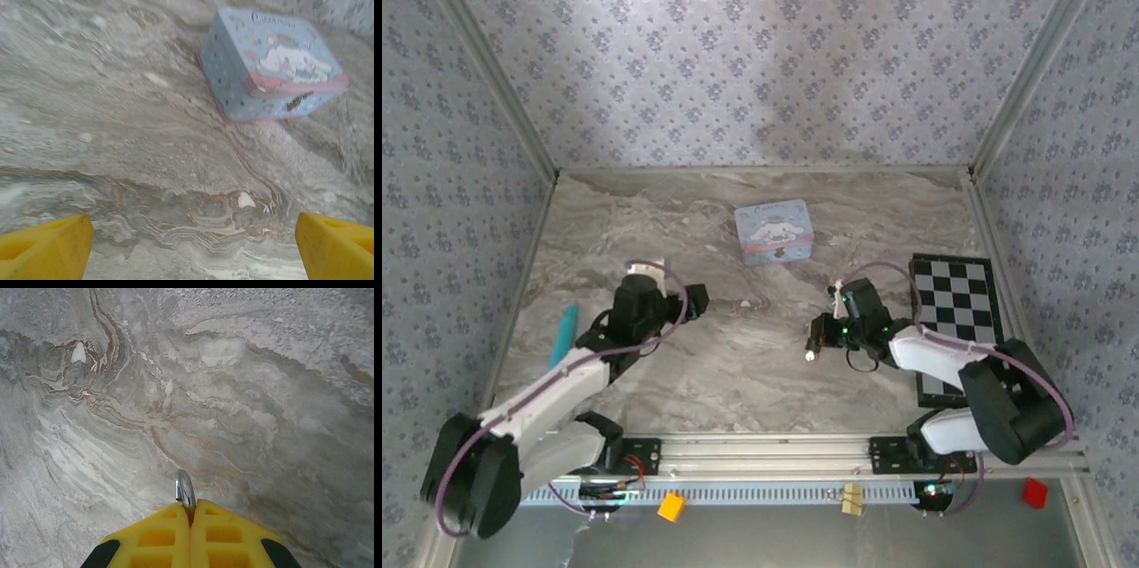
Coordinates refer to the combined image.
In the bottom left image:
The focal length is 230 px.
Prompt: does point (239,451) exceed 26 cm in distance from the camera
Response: no

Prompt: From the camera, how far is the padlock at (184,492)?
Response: 9.0 cm

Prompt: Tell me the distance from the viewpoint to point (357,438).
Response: 8.7 cm

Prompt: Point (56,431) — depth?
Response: 20.7 cm

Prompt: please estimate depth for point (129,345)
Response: 15.9 cm

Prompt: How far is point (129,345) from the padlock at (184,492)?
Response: 11.5 cm

